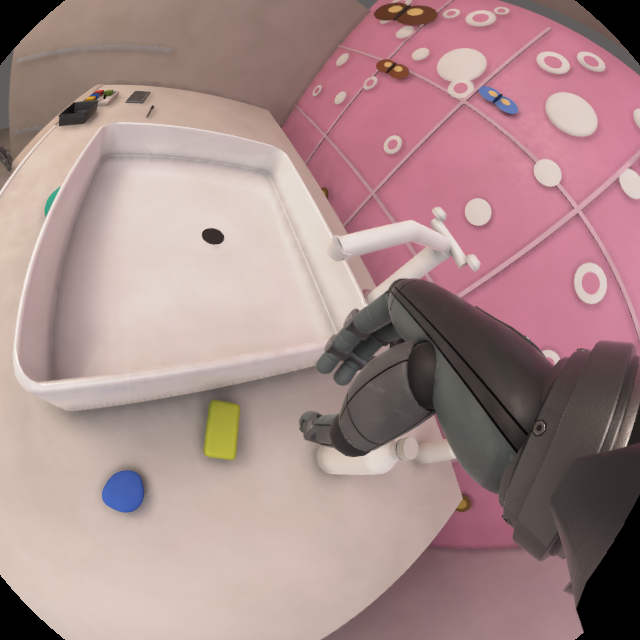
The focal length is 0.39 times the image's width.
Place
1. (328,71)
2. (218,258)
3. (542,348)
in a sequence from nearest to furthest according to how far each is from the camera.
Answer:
1. (218,258)
2. (542,348)
3. (328,71)

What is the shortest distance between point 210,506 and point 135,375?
240mm

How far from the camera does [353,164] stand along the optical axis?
106.4 centimetres

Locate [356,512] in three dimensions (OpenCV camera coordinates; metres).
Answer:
(0.075, 0.396, 0.396)

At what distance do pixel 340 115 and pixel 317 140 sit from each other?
0.232m

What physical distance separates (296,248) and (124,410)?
1.823 feet

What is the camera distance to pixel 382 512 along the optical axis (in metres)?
0.422

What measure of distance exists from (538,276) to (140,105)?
177.6 cm

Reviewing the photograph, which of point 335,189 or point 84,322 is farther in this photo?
point 335,189

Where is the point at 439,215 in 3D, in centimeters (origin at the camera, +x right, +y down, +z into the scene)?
(21.3, -18.6, 37.7)

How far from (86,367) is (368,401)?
416 millimetres

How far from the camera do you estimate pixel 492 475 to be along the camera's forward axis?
0.046 meters

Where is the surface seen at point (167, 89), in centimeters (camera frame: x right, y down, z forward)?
(-93.8, -141.7, 82.2)

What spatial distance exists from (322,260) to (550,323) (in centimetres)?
72.0

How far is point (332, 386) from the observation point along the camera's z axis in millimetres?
525

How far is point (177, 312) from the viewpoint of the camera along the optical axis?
391 millimetres

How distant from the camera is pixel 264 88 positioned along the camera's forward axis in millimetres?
1162

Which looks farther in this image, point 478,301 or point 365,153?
point 365,153

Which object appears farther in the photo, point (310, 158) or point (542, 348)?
point (310, 158)

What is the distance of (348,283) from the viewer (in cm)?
53.8

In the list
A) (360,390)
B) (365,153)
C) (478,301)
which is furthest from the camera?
(365,153)

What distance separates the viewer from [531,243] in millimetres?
537

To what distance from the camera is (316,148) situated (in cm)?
124.6
